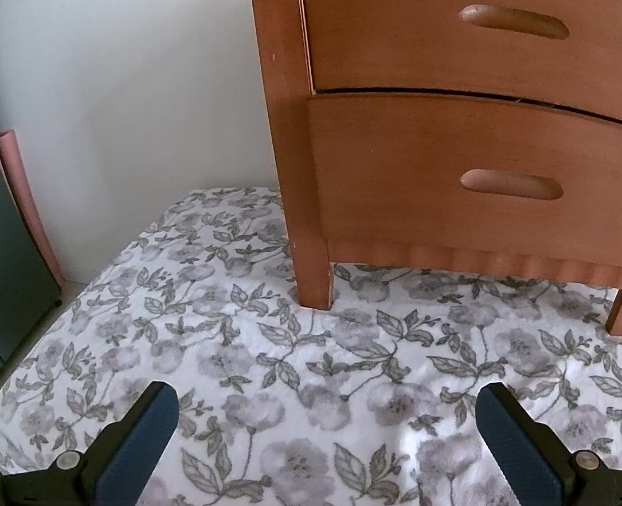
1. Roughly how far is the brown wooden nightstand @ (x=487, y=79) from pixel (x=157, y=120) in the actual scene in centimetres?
81
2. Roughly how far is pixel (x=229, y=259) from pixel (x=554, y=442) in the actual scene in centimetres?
55
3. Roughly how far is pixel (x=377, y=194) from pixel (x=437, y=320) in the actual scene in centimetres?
19
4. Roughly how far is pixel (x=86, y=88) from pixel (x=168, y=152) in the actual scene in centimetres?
38
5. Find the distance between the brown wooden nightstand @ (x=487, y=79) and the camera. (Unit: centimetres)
26
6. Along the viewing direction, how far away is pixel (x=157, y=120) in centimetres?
82
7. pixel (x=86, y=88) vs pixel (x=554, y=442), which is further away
pixel (x=86, y=88)
